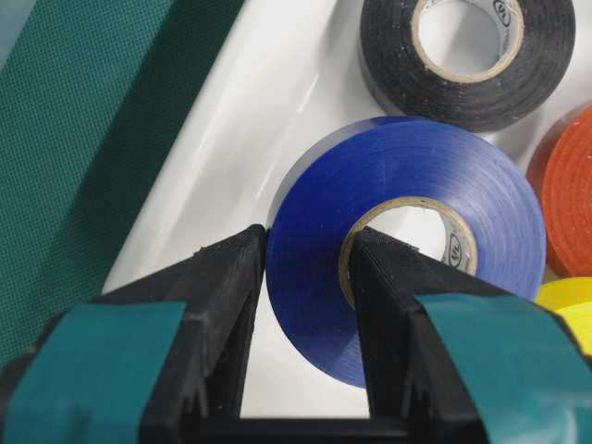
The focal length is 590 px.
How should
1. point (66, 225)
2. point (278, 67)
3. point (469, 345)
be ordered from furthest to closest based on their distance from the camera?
point (66, 225) > point (278, 67) > point (469, 345)

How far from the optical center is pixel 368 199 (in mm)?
134

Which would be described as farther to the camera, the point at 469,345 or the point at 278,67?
the point at 278,67

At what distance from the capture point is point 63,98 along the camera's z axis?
21.0cm

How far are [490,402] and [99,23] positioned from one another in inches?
7.54

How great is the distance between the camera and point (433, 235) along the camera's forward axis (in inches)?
7.99

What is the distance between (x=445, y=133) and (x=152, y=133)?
11.6 centimetres

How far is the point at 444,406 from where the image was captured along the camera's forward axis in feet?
0.212

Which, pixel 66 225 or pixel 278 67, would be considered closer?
pixel 278 67

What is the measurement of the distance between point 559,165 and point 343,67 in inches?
3.08

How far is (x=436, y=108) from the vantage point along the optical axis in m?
0.187

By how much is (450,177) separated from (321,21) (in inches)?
3.54

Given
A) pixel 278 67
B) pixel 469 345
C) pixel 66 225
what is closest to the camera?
pixel 469 345

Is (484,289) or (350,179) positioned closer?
(484,289)

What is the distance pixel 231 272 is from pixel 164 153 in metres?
0.112

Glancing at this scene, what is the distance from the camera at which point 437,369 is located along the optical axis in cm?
7.0

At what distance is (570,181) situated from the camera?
0.190m

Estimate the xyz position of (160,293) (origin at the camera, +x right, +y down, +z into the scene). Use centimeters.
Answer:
(-2.1, 1.2, 9.6)

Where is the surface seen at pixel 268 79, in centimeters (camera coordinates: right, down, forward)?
(-0.6, -4.4, 18.8)

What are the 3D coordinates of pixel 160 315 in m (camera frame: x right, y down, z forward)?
(-0.017, 0.013, 0.080)

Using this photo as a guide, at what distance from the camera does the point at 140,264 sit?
0.553 feet

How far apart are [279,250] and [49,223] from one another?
0.113 m

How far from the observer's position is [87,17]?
208 mm
